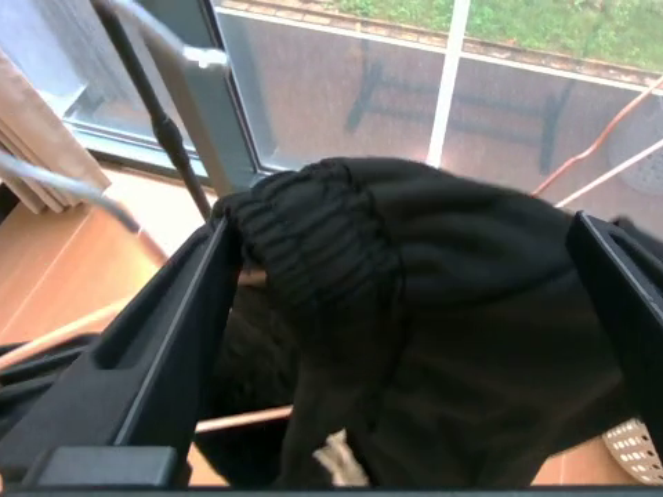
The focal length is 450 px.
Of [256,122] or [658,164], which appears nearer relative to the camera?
[658,164]

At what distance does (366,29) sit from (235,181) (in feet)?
2.44

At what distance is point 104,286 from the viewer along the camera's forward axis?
1405 millimetres

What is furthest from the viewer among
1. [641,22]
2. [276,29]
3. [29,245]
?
[29,245]

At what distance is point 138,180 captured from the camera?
5.183 feet

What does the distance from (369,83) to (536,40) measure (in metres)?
0.41

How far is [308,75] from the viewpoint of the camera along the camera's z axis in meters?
1.16

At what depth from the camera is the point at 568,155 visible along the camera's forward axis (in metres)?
1.10

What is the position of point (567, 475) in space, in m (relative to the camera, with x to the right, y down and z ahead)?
(0.602, 0.583, 1.078)

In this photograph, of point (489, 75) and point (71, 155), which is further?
point (71, 155)

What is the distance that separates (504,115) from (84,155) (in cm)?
138.1

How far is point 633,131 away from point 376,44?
63.1 centimetres

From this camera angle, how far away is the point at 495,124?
3.604 ft

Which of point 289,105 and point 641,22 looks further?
point 289,105

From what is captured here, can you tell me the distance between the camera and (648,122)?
3.071 ft

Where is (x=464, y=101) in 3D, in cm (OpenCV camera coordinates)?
(33.0, -36.3, 107.2)

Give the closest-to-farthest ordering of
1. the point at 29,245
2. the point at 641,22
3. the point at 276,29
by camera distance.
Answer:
the point at 641,22
the point at 276,29
the point at 29,245

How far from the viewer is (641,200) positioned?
44.50 inches

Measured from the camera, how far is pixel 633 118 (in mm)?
939

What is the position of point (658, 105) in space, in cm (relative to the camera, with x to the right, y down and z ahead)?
(70.5, -31.0, 89.3)

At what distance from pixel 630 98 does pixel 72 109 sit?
1660mm

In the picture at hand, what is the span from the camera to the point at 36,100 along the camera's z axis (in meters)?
1.46

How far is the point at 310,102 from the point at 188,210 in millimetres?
561
